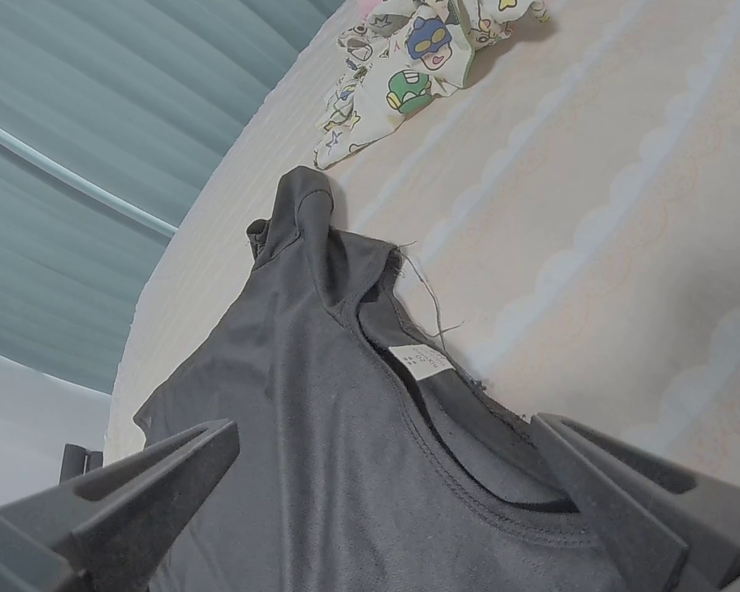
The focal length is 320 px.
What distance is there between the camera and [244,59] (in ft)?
3.645

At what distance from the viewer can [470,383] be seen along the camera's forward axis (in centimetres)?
14.3

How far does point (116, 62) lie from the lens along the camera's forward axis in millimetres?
907

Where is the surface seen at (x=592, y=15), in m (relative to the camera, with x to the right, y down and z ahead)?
(0.172, -0.210, 0.157)

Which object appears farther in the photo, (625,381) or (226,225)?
(226,225)

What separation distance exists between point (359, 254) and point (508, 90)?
0.540ft

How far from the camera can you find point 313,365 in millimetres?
224

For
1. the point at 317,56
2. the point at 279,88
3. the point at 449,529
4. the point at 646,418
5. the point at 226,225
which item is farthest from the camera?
the point at 279,88

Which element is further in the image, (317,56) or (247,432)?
(317,56)

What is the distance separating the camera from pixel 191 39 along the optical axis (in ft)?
3.205

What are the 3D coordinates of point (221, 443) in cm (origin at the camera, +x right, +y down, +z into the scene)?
(-4.2, 4.3, 8.4)

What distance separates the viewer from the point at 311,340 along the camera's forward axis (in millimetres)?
233

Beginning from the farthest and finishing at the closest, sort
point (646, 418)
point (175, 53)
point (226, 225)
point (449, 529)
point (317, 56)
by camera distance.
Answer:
point (175, 53) > point (317, 56) > point (226, 225) > point (449, 529) > point (646, 418)

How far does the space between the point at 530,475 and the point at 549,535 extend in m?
0.025

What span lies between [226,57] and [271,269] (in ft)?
4.399

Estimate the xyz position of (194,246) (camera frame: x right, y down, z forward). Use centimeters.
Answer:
(-44.4, -11.8, 74.3)

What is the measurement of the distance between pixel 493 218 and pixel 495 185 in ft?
0.076

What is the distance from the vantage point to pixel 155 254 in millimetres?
1530

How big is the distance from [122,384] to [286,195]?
96.4 cm

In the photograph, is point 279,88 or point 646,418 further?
point 279,88

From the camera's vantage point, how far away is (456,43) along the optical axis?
199mm

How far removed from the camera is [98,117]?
101.5cm

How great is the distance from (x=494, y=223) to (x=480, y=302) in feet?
0.153
